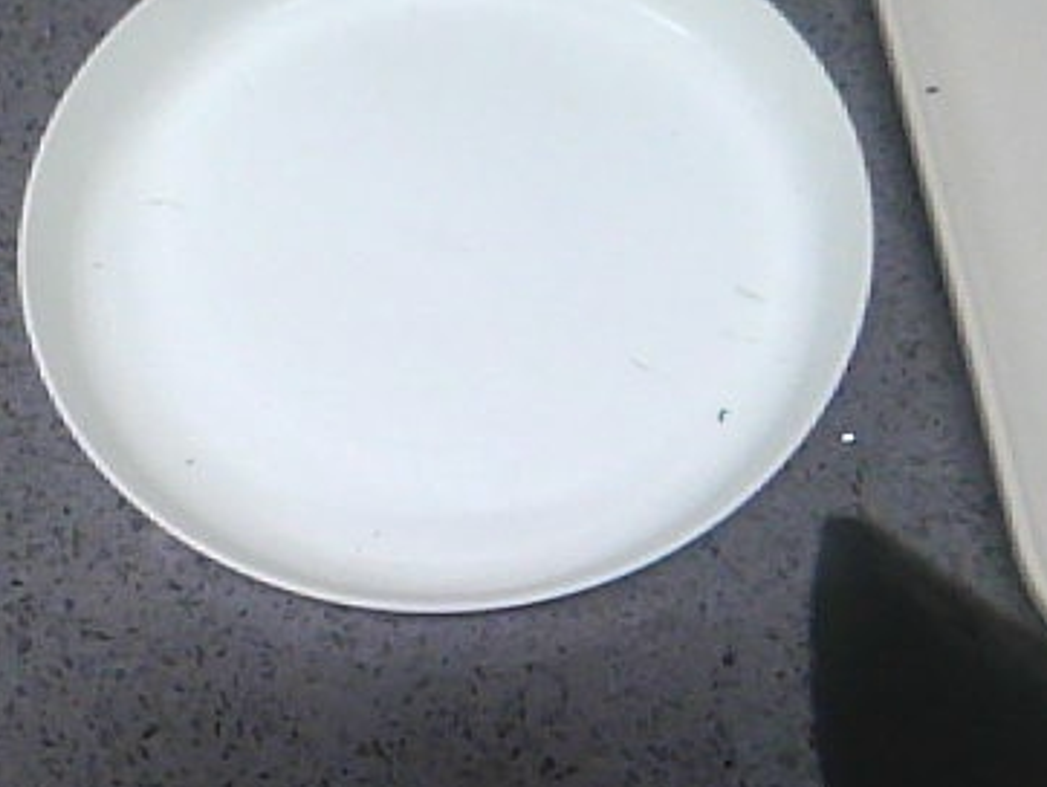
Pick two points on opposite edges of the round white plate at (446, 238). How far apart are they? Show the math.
Physical size ≈ 18.3 cm
Opposite edges: (21, 248), (869, 248)
Size in pixels = 869 − 21 = 848 px
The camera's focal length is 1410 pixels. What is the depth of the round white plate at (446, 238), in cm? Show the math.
Distance from the camera = focal length × physical size / size in pixels = 1410 × 18.3 / 848 = 30.4 cm
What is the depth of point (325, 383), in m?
0.314
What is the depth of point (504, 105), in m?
0.344
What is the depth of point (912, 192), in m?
0.323
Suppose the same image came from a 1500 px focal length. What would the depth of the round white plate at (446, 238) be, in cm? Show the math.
Distance from the camera = focal length × physical size / size in pixels = 1500 × 18.3 / 848 = 32.4 cm
